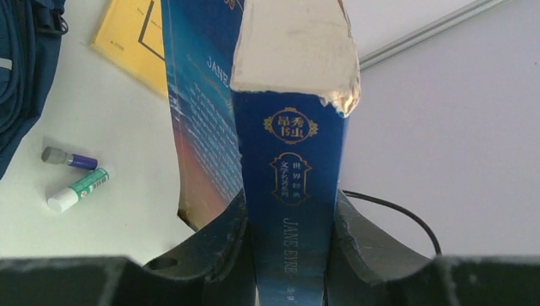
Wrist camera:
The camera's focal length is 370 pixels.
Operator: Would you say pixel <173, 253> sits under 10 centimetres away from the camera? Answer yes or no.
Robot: yes
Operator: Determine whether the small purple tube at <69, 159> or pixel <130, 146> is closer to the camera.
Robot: small purple tube at <69, 159>
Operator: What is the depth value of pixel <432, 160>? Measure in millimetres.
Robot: 880
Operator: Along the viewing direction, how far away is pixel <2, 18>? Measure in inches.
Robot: 14.6
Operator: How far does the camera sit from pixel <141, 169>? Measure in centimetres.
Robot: 52.6
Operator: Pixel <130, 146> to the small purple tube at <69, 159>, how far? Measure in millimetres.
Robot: 98
